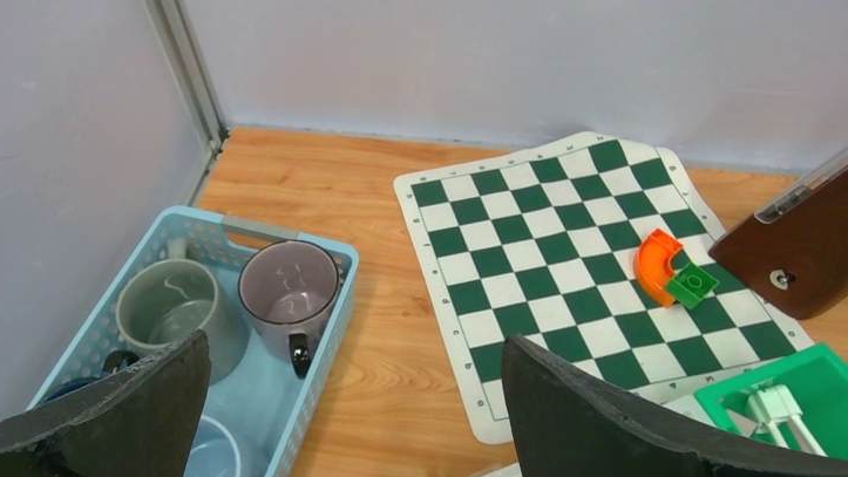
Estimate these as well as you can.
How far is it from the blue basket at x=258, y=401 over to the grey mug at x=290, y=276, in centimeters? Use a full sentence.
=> Taking depth into account, the blue basket at x=258, y=401 and the grey mug at x=290, y=276 are 12.2 cm apart.
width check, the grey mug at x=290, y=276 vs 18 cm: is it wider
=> No.
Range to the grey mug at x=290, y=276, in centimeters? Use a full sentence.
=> The z-distance from the camera to the grey mug at x=290, y=276 is 48.7 cm.
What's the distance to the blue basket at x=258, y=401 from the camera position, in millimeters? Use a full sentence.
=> The distance between the lens and the blue basket at x=258, y=401 is 474 mm.
